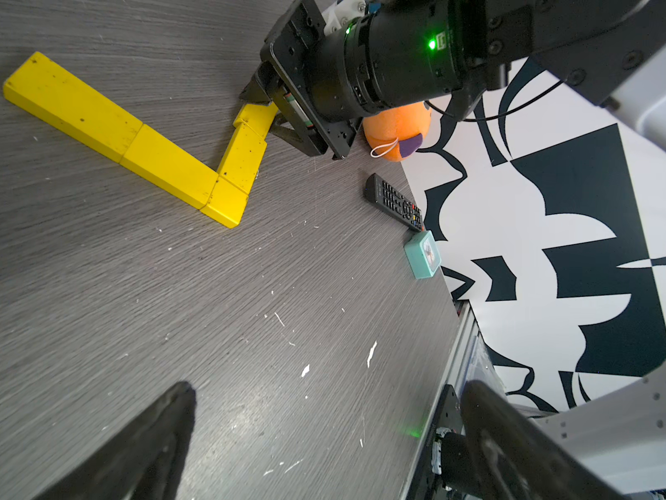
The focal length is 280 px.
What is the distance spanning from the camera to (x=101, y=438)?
6.35 inches

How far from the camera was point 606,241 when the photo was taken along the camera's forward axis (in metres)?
0.471

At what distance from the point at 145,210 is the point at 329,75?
0.156 metres

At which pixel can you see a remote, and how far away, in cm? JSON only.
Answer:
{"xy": [394, 202], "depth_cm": 44.9}

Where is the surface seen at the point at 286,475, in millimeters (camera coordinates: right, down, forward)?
(-41, 182, 247)

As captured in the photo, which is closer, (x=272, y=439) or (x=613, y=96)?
(x=613, y=96)

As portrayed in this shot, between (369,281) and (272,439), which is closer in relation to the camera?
(272,439)

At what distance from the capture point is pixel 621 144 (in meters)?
0.414

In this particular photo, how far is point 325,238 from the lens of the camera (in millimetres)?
339

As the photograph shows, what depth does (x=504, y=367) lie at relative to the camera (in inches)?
26.24

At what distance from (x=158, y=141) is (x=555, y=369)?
30.67 inches

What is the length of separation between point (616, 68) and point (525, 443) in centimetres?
13.8

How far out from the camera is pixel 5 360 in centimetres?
13.9

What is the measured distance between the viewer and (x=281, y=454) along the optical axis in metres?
0.246

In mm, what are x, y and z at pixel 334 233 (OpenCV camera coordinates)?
(2, -20, 354)

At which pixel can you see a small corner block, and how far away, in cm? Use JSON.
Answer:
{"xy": [225, 203], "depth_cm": 22.9}

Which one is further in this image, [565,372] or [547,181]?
[565,372]

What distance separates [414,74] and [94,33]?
22.8cm

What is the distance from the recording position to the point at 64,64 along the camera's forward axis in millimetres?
175
